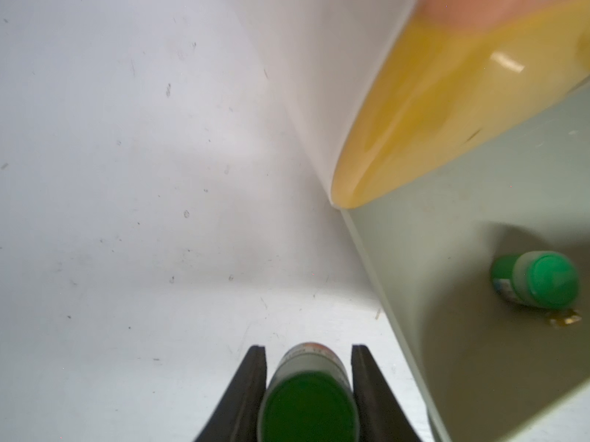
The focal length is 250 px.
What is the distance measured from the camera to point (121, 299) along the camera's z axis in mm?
195

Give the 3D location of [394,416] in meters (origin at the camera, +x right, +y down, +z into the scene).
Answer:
(0.025, 0.046, 0.062)

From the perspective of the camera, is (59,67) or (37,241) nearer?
(37,241)

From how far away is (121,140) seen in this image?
0.22 m

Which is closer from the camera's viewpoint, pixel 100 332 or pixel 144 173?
pixel 100 332

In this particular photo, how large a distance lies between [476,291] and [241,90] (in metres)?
0.25

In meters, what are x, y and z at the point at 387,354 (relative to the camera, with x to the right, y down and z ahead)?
(0.071, 0.095, 0.185)

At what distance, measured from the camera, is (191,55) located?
236 millimetres

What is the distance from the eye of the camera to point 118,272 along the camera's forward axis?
7.83 inches

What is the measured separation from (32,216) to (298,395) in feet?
0.82

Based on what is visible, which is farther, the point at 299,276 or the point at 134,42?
the point at 134,42

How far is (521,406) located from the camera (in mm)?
99

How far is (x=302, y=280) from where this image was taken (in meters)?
0.20

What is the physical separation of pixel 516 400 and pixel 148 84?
32.1 cm

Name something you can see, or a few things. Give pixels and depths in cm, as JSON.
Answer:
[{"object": "open grey-green drawer", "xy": [460, 214], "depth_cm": 19.2}]

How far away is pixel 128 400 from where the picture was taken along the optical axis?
18.2 cm

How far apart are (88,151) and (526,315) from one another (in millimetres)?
355

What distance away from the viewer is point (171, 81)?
231 mm
